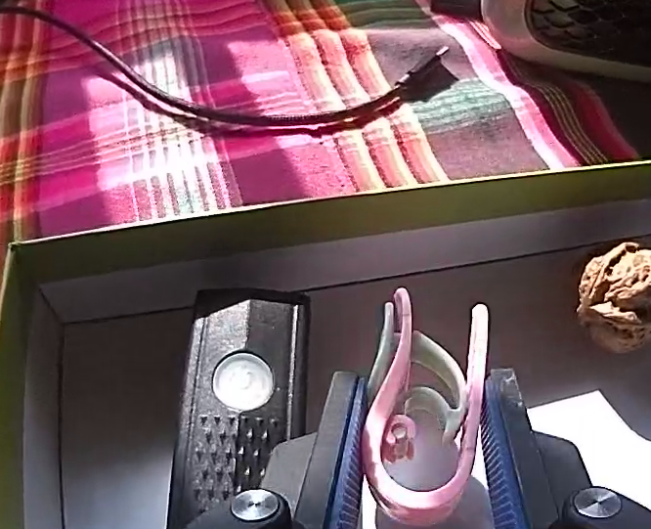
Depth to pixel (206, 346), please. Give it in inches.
Approximately 5.0 in
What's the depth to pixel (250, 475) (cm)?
Approximately 11.3 cm
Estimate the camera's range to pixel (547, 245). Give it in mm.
Approximately 163 mm
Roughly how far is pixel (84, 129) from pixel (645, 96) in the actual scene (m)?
Approximately 0.216 m
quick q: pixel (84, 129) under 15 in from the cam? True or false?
True
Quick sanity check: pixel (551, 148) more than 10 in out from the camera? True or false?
False
